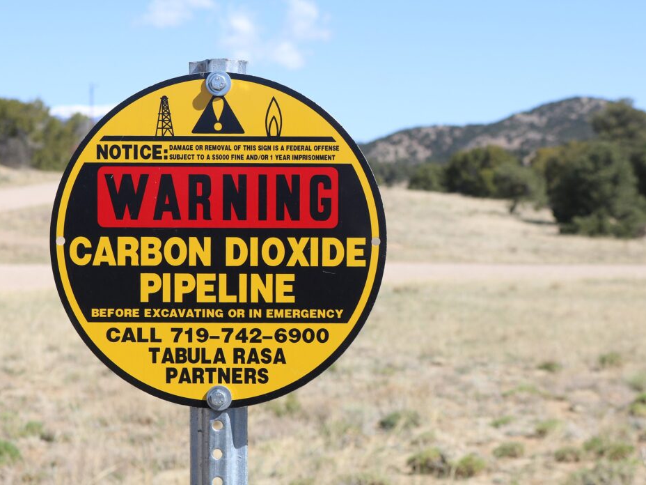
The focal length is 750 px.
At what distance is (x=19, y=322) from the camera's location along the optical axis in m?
11.1

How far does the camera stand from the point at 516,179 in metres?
65.9

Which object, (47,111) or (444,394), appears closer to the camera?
(444,394)

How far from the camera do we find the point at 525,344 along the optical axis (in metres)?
10.6

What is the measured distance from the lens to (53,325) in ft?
36.2

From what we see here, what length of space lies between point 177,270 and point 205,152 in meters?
0.26

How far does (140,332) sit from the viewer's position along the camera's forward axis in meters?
1.65

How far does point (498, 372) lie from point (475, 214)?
44782mm

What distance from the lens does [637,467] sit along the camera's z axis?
4.79 meters

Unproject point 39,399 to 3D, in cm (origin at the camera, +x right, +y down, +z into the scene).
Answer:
(-249, 138, 662)

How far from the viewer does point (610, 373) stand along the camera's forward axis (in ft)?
28.5

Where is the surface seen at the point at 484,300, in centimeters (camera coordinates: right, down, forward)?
(361, 130, 1684)

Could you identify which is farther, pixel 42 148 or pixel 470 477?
pixel 42 148

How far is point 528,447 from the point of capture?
5.54 m

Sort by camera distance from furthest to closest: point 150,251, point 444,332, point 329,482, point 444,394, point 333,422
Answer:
point 444,332 > point 444,394 > point 333,422 > point 329,482 > point 150,251

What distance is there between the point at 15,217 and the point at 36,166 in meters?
30.6

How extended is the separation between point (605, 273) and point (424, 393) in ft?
70.9

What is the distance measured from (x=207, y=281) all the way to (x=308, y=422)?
4.48 metres

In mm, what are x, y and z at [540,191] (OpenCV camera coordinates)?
(18900, -4385, 65169)

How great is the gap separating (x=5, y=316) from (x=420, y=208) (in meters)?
41.5

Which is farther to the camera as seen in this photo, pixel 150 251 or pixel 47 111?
pixel 47 111

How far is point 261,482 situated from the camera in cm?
421

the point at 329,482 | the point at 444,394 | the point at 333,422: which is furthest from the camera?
the point at 444,394
